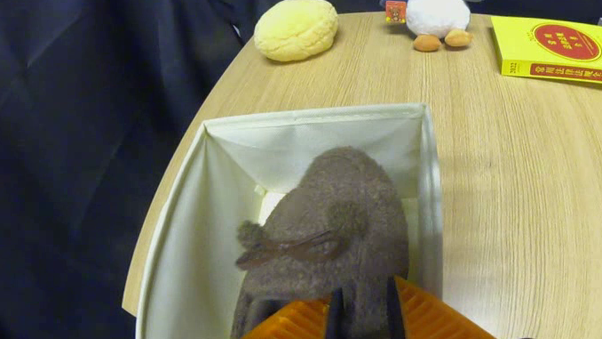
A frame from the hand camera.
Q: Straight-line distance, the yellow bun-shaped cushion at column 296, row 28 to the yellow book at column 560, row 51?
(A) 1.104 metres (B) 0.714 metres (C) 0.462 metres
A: (C) 0.462 metres
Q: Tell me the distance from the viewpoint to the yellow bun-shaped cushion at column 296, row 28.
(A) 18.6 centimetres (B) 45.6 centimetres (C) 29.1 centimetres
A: (B) 45.6 centimetres
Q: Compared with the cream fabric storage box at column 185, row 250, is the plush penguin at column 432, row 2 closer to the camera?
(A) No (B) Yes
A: (A) No
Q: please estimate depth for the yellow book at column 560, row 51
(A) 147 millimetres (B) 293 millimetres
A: (B) 293 millimetres
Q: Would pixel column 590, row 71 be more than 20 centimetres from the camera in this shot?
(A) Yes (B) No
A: (A) Yes
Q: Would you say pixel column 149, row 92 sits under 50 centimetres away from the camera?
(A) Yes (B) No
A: (B) No
